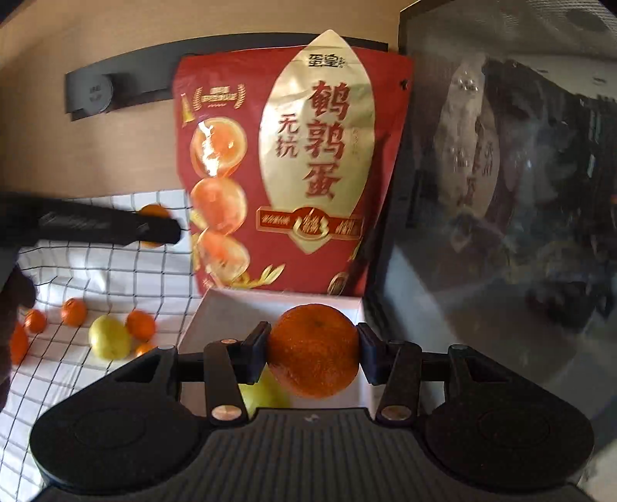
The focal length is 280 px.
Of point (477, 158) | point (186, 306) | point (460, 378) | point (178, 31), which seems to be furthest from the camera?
point (186, 306)

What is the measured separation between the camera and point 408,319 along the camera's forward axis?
0.313 meters

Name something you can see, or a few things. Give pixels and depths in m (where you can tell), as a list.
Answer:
- yellow-green fruit [266, 394]: 0.244 m
- dark glass computer case [501, 192]
- larger mandarin [314, 351]: 0.107 m
- red snack bag [289, 166]: 0.289 m
- checked cloth [96, 278]: 0.372 m
- yellow pear [109, 342]: 0.282 m

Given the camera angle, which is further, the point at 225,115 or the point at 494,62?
the point at 225,115

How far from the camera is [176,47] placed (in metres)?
0.280

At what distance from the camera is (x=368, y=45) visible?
1.010 feet

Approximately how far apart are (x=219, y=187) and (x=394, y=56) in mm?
245

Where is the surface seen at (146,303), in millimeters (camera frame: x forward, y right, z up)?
(406, -264, -71)

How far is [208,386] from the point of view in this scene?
6.6cm

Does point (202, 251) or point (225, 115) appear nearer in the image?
point (225, 115)

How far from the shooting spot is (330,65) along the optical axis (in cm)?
24.8

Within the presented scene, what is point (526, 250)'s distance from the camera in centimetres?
18.1

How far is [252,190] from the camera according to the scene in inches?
12.06

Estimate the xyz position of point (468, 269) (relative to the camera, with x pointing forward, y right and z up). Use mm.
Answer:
(264, 162, -11)

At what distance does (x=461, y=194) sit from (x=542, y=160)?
98 mm

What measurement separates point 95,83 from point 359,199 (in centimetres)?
40.7

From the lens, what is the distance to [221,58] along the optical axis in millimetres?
263

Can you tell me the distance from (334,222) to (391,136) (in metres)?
0.114
